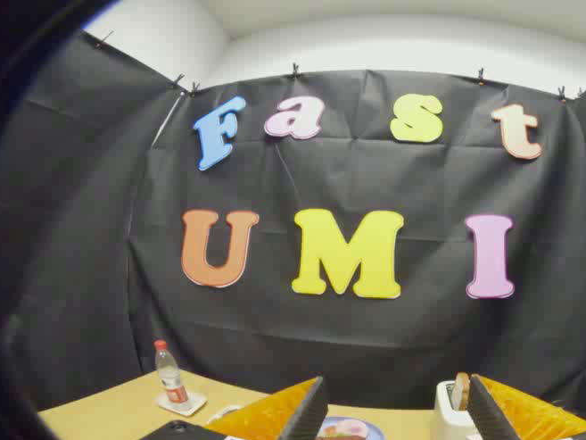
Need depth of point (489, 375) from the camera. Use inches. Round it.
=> 24 in.
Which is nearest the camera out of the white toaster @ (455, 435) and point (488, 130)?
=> The white toaster @ (455, 435).
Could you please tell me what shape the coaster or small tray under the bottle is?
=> It looks roughly square with rounded corners.
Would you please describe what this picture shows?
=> A gripper with orange-yellow fingers is in front of a table holding a bottle, a plate and a white appliance that looks like a toaster, with colourful letters spelling "Fast UMI" on a black cloth backdrop behind it.
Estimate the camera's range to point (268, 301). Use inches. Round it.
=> 35 in.
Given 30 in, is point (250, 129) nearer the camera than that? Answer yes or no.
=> No.
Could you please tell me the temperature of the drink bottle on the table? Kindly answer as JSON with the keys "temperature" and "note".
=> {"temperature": null, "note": "The bottle's temperature can't be told from a photo."}
